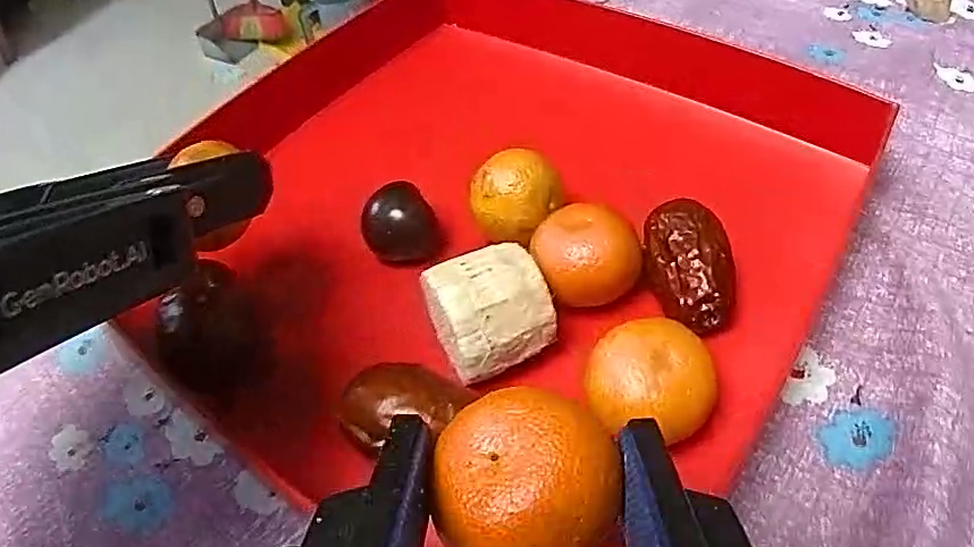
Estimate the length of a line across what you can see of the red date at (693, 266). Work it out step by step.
True size: about 2.8 cm
Opposite edges: (646, 277), (734, 257)
Size in the image = sqrt((734 - 646)^2 + (277 - 257)^2) = 90 px
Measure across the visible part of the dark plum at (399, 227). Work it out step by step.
True size: about 2.6 cm
Opposite edges: (367, 244), (434, 211)
Size in the image = sqrt((434 - 367)^2 + (244 - 211)^2) = 75 px
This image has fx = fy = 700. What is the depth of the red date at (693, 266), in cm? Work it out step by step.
Depth = focal length * true size / size in the image = 700 * 2.8 / 90 = 21.8 cm
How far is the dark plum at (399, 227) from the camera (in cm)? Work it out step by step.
Depth = focal length * true size / size in the image = 700 * 2.6 / 75 = 24.3 cm
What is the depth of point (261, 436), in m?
0.197
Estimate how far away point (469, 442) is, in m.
0.110
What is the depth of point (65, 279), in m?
0.096
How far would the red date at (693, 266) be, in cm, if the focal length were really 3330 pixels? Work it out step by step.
Depth = focal length * true size / size in the image = 3330 * 2.8 / 90 = 103.6 cm
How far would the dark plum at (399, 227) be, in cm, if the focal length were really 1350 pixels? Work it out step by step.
Depth = focal length * true size / size in the image = 1350 * 2.6 / 75 = 46.8 cm
